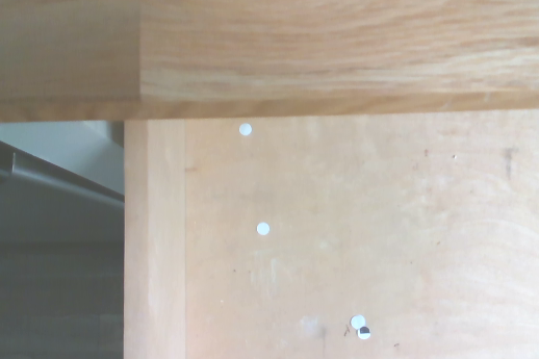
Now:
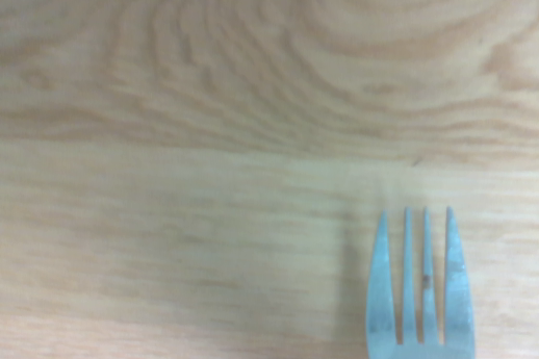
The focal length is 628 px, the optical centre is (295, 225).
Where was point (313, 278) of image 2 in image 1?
out of view
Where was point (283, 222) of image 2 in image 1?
out of view
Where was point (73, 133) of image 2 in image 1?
out of view
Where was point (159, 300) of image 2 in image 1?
out of view
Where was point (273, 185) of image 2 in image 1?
out of view
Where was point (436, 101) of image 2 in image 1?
out of view
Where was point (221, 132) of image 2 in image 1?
out of view
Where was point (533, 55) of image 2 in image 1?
out of view
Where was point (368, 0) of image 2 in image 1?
out of view
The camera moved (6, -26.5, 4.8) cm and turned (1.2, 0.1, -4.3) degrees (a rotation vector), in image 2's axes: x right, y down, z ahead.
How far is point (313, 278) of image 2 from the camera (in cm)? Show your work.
In image 1: out of view, so can't triangulate
Depth ~ 17.7 cm
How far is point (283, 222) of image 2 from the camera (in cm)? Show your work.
In image 1: out of view, so can't triangulate
Depth ~ 17.8 cm
